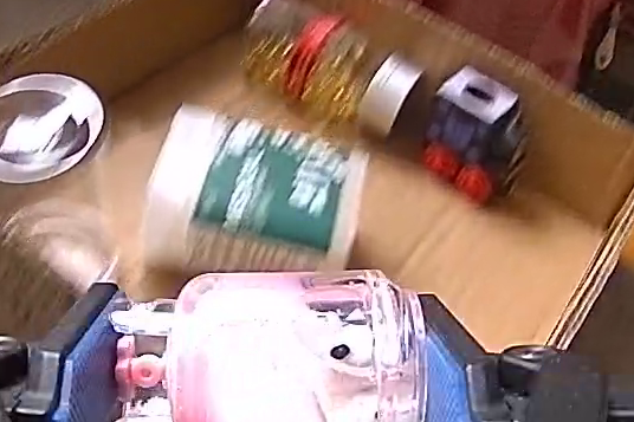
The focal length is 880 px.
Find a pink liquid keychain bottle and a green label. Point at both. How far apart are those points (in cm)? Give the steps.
Pink liquid keychain bottle: pixel (252, 369), depth ≈ 11.9 cm
Green label: pixel (272, 182), depth ≈ 34.9 cm
Difference across the image ≈ 0.8 cm
Depth difference = 34.9 - 11.9 = 23.0 cm
Total distance = √(difference across the image² + depth difference²) = √(0.8² + 23.0²) = 23.0 cm
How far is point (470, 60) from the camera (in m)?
0.434
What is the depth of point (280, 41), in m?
0.447
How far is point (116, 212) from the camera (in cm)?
38.0
